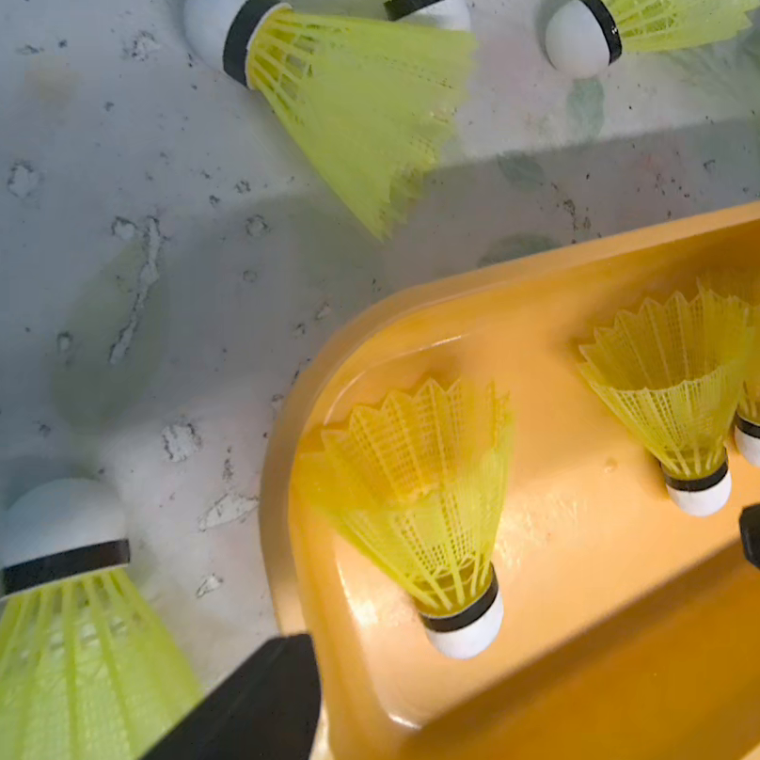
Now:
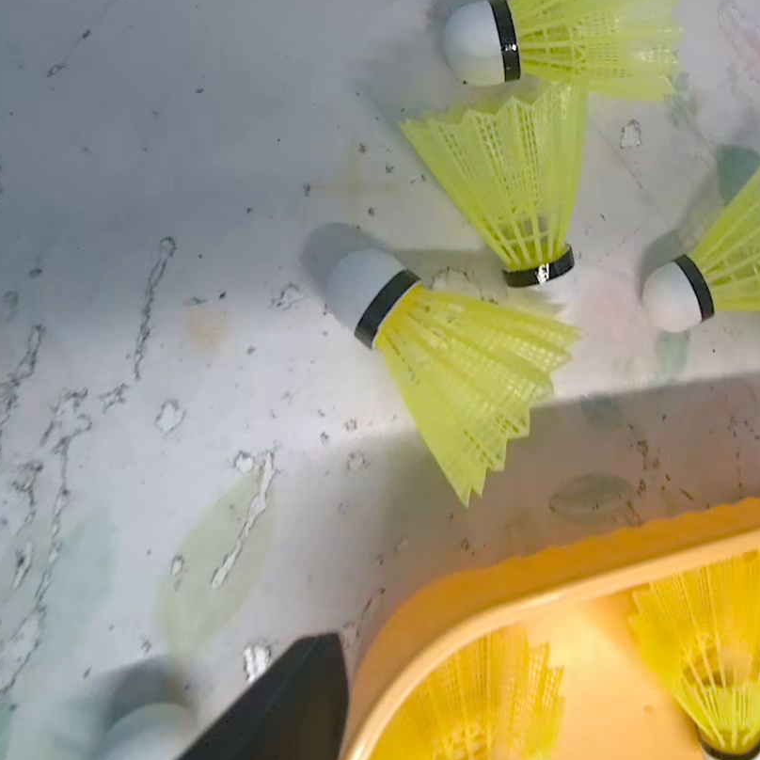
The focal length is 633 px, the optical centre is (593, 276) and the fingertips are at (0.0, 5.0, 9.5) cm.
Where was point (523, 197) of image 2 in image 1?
out of view
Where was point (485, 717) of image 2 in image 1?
[442, 475]
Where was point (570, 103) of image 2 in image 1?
out of view
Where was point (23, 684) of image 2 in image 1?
out of view
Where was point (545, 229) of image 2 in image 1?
out of view
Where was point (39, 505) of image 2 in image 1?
out of view
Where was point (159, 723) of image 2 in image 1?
[74, 495]
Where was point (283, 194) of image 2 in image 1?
out of view
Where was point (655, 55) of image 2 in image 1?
out of view
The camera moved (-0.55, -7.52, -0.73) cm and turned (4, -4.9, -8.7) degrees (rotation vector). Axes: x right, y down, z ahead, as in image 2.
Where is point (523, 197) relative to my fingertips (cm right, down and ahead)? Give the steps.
In image 1: out of view, so can't triangulate
Depth by eye ~ 20.7 cm
Right of the camera ~ -2.3 cm
Down from the camera ~ -2.4 cm
Offset = (right, down, depth) - fingertips = (-2.3, -2.4, 20.7) - (0.0, 5.0, 9.5) = (-2.3, -7.4, 11.2) cm
Between the fingers? no
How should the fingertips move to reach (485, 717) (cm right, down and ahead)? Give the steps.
In image 1: (442, 475)
Lens distortion: small
Corrected for the turn = (442, 475) rotated by (-4, 4.9, 8.7) degrees = (464, 499)
Shift in y = 499 - 717 = -218 px
Pixels from centre = 499 - 276 = 223 px
Depth = (focal length * move down - pixels from centre * move ahead) / shift = (633 * (-7.52) - 223 * (-0.73)) / (-218) = (-4760.16 - (-162.79)) / (-218) = -4597.37 / (-218) = 21.1 cm
Right of the camera ~ -3.6 cm
Down from the camera ~ 13.7 cm
Offset = (right, down, depth) - fingertips = (-3.6, 13.7, 21.1) - (0.0, 5.0, 9.5) = (-3.6, 8.7, 11.6) cm
Between the fingers? no
